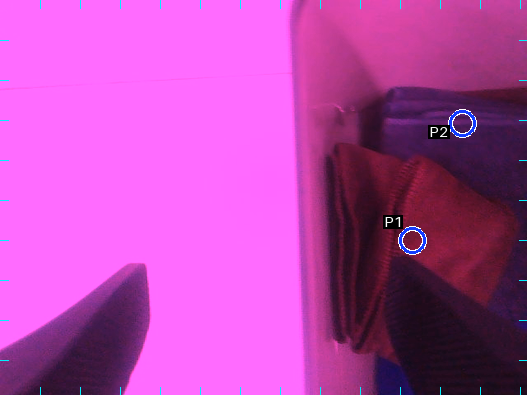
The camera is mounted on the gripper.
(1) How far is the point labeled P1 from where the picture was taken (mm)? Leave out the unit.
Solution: 287
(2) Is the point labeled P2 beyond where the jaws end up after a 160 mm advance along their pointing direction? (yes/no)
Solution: yes
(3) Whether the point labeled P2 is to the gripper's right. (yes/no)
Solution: yes
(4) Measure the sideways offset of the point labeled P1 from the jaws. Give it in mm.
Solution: right 106
